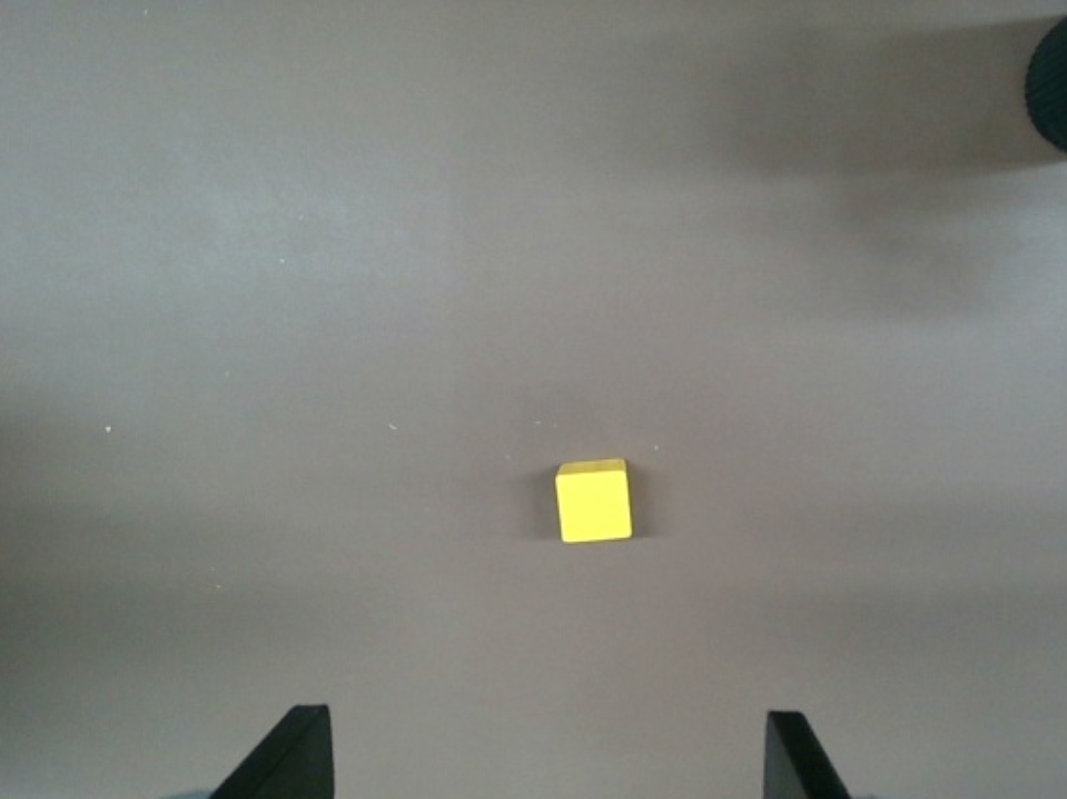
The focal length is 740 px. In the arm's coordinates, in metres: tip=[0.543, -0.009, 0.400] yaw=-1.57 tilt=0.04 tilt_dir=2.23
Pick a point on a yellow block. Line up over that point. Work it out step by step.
Yellow block: at (592, 487)
Spot straight below the gripper: (598, 476)
Offset right in the picture ≈ -0.004 m
Offset up in the picture ≈ -0.008 m
Picture right, in the arm's axes = (cos(yaw), sin(yaw)) = (cos(-1.57), sin(-1.57)) = (0.001, -1.000)
Picture up, in the arm's axes = (-sin(yaw), cos(yaw)) = (1.000, 0.001)
Move = offset right · picture right + offset up · picture up = -0.004 · (0.001, -1.000) + (-0.008) · (1.000, 0.001) = (-0.008, 0.004) m
Goal = tip + move = (0.543, -0.009) + (-0.008, 0.004) = (0.535, -0.005) m
Distance to move = √((-0.008)² + 0.004²) = 0.009 m
Lined up before the move (within 0.02 m)? 0.009 < 0.02, so yes
